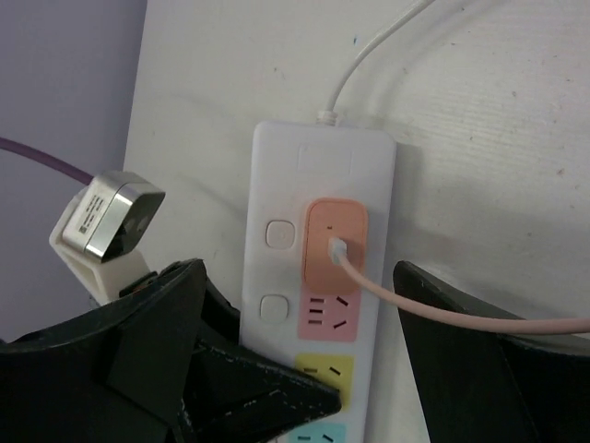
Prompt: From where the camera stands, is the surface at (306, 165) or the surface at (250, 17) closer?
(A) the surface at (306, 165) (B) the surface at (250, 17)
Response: (A) the surface at (306, 165)

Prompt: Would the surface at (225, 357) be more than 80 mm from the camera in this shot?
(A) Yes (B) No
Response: (A) Yes

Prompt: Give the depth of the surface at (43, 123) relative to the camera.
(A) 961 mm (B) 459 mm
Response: (B) 459 mm

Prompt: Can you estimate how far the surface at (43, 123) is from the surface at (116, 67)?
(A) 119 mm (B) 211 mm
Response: (A) 119 mm

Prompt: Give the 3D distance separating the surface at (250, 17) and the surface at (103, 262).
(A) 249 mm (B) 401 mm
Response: (A) 249 mm

